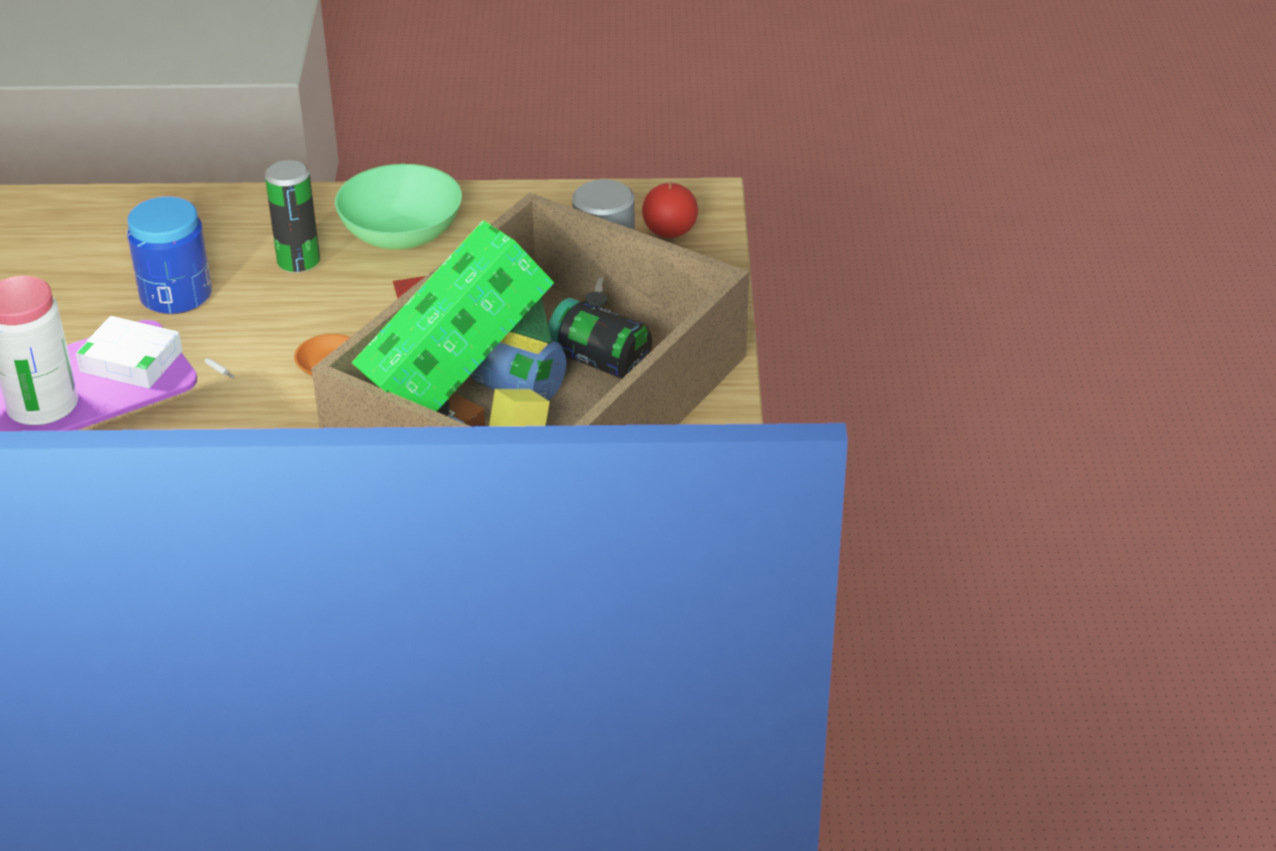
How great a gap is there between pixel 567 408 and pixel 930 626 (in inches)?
37.78

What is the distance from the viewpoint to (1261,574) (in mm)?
3212

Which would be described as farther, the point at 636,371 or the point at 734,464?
the point at 636,371

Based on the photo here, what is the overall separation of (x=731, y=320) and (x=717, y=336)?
0.030 metres

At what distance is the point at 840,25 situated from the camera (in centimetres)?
452.5

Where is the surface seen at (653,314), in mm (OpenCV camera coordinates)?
(18, -130, 2486)

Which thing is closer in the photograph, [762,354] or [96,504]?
[96,504]

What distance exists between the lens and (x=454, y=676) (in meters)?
1.678

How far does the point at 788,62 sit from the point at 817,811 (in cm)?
283.8

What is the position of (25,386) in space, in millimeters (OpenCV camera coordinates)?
(-612, -39, 2127)

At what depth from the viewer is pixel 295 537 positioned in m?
1.583

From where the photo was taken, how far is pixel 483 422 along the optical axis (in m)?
2.350

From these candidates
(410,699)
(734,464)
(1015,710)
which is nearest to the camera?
(734,464)

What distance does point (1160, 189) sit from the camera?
4.027 meters

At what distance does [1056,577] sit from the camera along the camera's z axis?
3.210m

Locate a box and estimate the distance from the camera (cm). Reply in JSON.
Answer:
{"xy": [455, 319], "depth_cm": 222.6}

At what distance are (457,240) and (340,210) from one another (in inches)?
5.82

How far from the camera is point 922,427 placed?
3.485 meters

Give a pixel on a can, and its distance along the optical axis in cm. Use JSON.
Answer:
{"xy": [292, 216], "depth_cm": 253.7}
